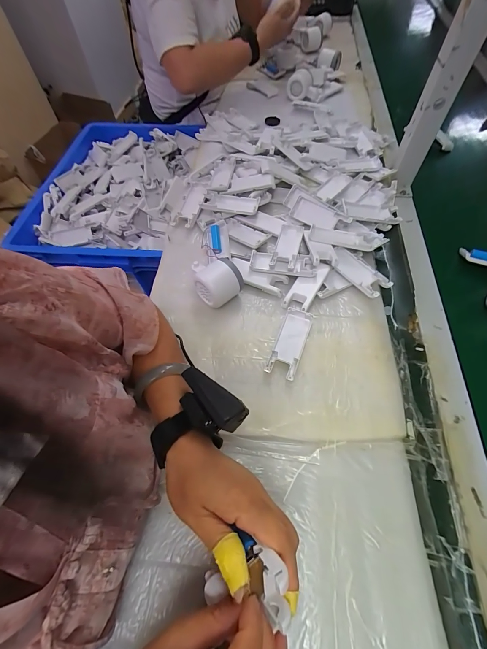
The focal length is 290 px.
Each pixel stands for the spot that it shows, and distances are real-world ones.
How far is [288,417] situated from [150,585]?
0.698ft

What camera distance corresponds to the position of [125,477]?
0.265 metres

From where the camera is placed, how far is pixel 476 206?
83.6cm

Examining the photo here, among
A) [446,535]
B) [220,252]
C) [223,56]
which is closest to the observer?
[446,535]

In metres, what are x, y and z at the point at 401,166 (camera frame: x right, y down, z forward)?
(0.303, -0.303, 0.550)

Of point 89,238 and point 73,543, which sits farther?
point 89,238

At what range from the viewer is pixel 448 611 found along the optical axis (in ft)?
0.868

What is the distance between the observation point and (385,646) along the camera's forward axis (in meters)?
0.251

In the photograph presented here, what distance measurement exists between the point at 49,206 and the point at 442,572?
88.5 cm

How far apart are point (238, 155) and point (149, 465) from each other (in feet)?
1.932

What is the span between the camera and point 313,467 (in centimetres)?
32.6

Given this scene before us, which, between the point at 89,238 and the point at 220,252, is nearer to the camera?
the point at 220,252

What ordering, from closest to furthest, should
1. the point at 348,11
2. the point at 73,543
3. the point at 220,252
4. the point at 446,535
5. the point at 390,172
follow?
the point at 73,543, the point at 446,535, the point at 220,252, the point at 390,172, the point at 348,11

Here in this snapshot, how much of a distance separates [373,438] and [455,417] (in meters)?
0.110

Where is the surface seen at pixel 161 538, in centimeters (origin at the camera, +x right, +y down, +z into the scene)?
(-8.4, 22.1, 29.7)

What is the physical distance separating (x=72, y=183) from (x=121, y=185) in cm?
11.3

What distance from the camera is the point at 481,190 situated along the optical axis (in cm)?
82.0

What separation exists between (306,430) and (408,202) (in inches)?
19.71

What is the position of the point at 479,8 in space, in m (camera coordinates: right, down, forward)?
(0.316, -0.423, 0.385)

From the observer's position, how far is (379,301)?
422 mm

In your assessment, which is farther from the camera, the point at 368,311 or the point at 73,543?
the point at 368,311

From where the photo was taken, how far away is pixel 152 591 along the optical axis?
27.4 centimetres

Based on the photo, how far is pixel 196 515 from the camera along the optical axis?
214 millimetres
